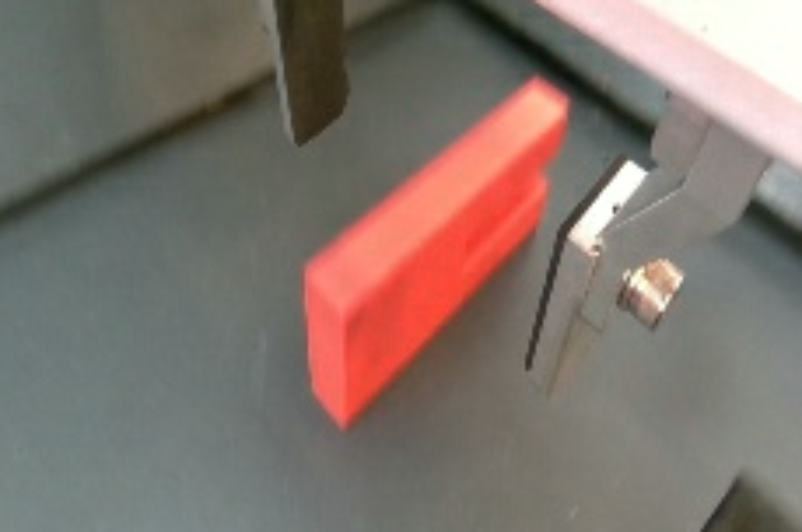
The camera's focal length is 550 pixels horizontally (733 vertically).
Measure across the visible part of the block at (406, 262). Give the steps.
True size ≈ 10.6 cm
Opposite edges: (309, 365), (562, 99)
Apparent size = √((562 − 309)² + (365 − 99)²) = 367 px
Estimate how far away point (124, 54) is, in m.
0.20
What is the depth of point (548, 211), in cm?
21.5
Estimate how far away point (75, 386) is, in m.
0.16
